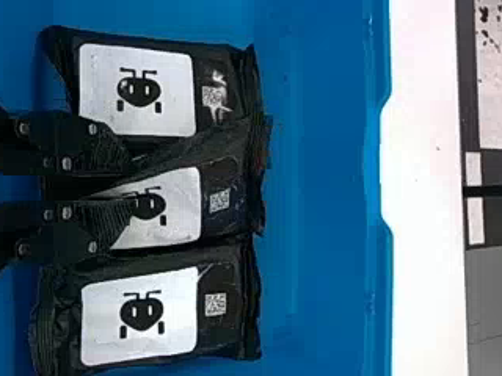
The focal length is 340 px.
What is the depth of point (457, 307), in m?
0.345
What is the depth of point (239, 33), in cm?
26.1
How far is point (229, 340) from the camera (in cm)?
22.0
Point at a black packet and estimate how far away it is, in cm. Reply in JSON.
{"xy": [143, 309], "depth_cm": 19.5}
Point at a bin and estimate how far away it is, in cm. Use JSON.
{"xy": [319, 39], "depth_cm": 25.8}
